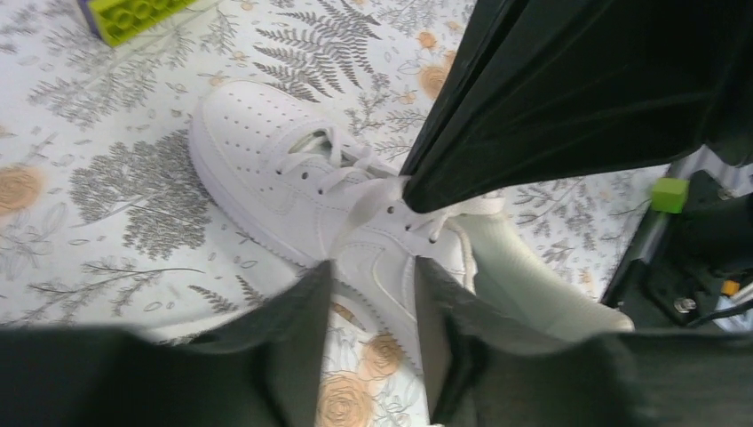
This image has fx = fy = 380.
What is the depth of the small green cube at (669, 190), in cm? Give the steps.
Actual size ≈ 3.5 cm
Edges: (667, 211), (671, 178)
Apparent size = √((671 - 667)² + (211 - 178)²) = 33 px
Distance from the camera = focal length · actual size / apparent size = 380 · 3.5 / 33 = 40.3 cm
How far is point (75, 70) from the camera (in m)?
0.27
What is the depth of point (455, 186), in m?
0.12
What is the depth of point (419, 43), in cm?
38.2
